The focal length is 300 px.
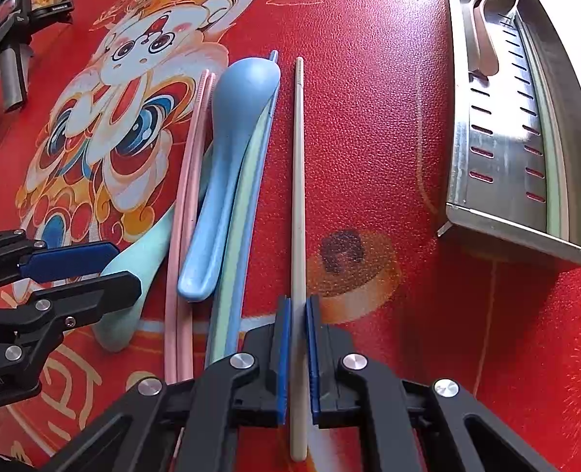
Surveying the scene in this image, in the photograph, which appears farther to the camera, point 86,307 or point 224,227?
point 224,227

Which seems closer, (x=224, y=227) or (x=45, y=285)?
(x=224, y=227)

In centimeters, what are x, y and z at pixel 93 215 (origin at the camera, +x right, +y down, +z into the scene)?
(-13.3, -1.3, 17.0)

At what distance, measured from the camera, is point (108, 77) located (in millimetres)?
214

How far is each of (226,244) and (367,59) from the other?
0.147 meters

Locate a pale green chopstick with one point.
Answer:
(553, 175)

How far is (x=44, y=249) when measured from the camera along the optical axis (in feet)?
0.397

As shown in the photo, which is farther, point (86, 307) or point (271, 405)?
point (86, 307)

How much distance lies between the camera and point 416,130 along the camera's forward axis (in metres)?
0.148

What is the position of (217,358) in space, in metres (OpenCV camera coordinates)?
(-0.034, 0.057, 0.127)

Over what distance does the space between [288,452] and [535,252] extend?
149 millimetres

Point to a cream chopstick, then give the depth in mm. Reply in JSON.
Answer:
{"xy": [297, 195], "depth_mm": 145}

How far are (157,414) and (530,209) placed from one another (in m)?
0.185

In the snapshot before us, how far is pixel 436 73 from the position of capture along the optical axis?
15.6 cm

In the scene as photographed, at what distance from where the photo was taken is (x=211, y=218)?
5.46 inches

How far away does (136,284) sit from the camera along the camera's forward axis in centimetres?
12.9

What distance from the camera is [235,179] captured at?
5.71 inches

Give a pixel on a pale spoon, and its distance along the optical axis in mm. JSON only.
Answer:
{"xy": [483, 35], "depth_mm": 137}

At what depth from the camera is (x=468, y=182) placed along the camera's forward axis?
0.436 ft

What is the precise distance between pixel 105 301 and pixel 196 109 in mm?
124
